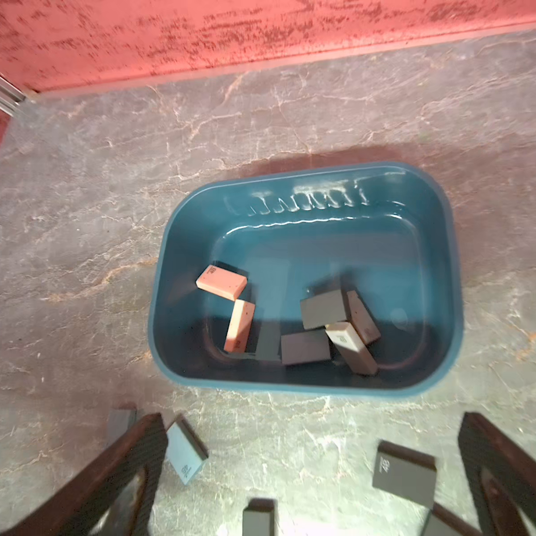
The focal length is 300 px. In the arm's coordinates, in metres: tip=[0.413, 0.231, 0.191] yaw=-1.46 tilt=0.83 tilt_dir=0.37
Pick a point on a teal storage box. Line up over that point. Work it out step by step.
Teal storage box: pixel (307, 183)
Where the gripper would land: (368, 397)
Error right in the image: about -0.037 m
Error up in the image: about 0.165 m
Image right, in the arm's axes = (cos(yaw), sin(yaw)) = (cos(-1.46), sin(-1.46)) = (0.111, -0.994)
Image up, in the arm's axes = (-sin(yaw), cos(yaw)) = (0.994, 0.111)
Move = error right * image right + error up * image up = -0.037 * (0.111, -0.994) + 0.165 * (0.994, 0.111) = (0.160, 0.055) m
Target = tip + move = (0.413, 0.231) + (0.160, 0.055) = (0.573, 0.286) m
Distance to move = sqrt(0.160^2 + 0.055^2) = 0.169 m
Already lined up (within 0.02 m)? 0.169 >= 0.02, so no
